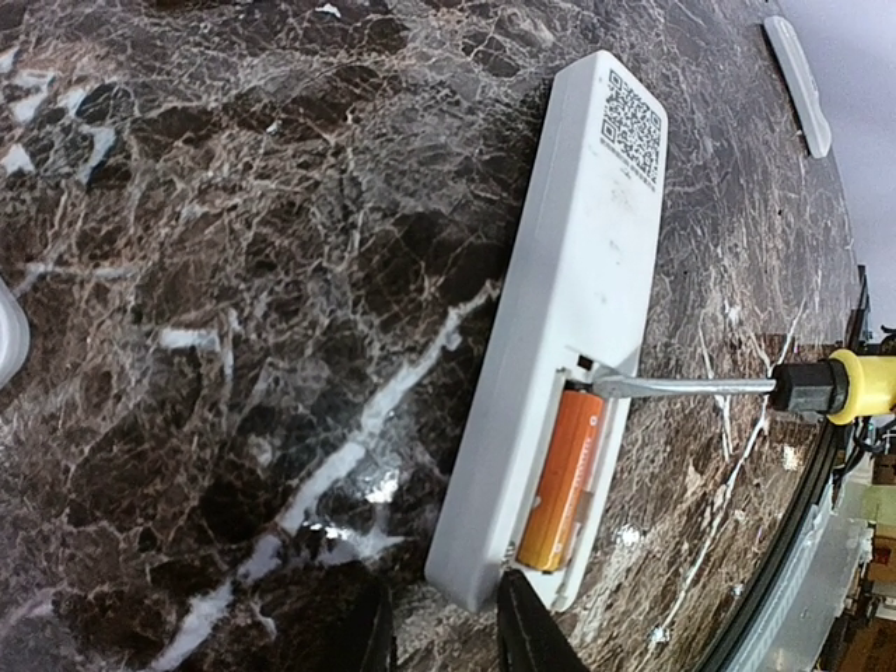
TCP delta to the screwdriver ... right 9.8 cm, up 4.1 cm, forward 1.3 cm
